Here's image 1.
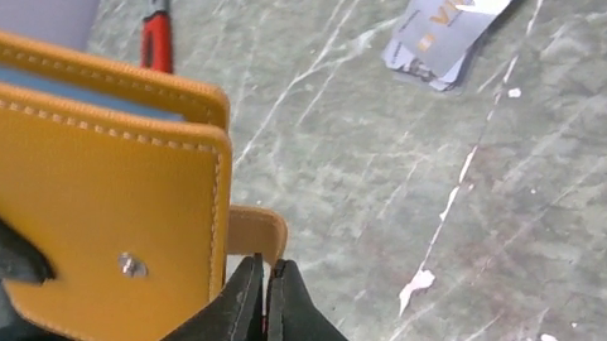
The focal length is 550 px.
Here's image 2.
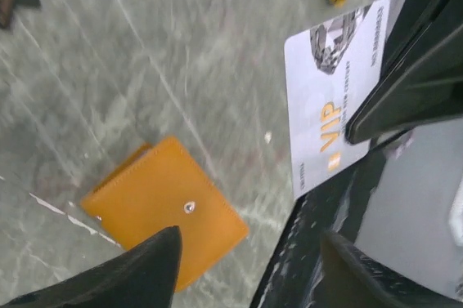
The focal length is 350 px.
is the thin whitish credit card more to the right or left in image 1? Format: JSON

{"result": "right"}

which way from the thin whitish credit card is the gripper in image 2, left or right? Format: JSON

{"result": "left"}

